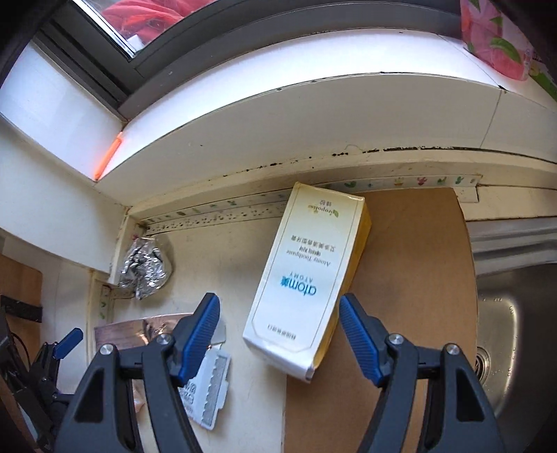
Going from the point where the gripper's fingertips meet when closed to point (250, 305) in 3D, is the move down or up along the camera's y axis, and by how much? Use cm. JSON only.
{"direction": "down", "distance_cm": 2.5}

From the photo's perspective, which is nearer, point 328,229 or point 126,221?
point 328,229

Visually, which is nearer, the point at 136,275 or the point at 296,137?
the point at 296,137

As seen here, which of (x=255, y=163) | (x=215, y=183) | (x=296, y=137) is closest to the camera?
(x=296, y=137)

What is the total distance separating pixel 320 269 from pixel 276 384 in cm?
11.7

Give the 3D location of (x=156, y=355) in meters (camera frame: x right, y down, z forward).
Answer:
(-0.045, 0.043, 0.061)

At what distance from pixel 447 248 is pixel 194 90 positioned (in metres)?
0.274

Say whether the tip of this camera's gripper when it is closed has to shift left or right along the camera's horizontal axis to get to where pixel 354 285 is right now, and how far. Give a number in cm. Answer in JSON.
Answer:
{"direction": "right", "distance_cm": 5.8}

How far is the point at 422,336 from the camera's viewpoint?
0.405 feet

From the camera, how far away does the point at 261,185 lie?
19.7 cm

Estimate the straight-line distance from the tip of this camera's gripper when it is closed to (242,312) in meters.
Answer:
0.079

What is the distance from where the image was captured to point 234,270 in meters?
0.210

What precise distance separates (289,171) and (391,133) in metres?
0.093

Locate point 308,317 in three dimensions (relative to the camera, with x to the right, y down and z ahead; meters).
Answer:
(0.017, 0.047, 0.120)

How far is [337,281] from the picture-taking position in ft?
0.398

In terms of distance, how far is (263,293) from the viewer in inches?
5.28

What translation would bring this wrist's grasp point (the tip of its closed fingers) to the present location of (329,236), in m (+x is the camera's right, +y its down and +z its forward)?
(0.030, -0.038, 0.002)

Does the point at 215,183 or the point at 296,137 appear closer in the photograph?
the point at 296,137

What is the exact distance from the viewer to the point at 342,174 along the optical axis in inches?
6.74

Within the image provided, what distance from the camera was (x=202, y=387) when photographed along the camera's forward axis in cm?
16.3

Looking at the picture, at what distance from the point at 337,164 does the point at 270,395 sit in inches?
8.27

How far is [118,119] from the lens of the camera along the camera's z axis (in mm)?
219

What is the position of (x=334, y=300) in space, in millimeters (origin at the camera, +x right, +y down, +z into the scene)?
(32, 36, 118)

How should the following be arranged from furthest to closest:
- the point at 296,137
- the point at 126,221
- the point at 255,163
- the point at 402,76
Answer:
the point at 126,221 → the point at 255,163 → the point at 296,137 → the point at 402,76

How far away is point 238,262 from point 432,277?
0.587 ft

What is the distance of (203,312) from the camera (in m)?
0.092

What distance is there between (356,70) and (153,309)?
0.322 metres
